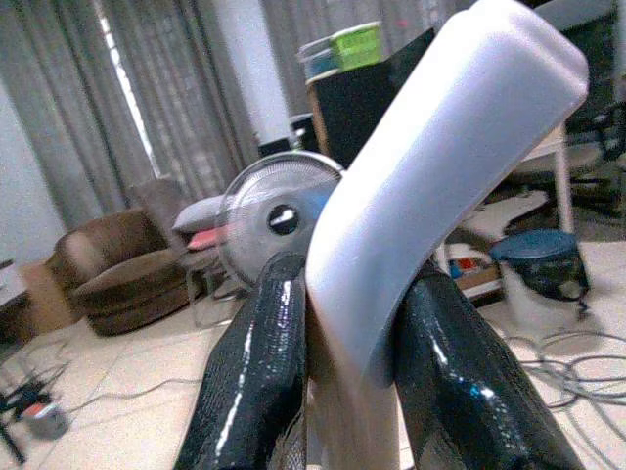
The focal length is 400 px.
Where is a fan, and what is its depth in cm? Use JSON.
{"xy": [272, 205], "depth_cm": 109.2}
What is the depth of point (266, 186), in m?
1.116
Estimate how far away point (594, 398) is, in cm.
96.5
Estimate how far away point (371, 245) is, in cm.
7.0
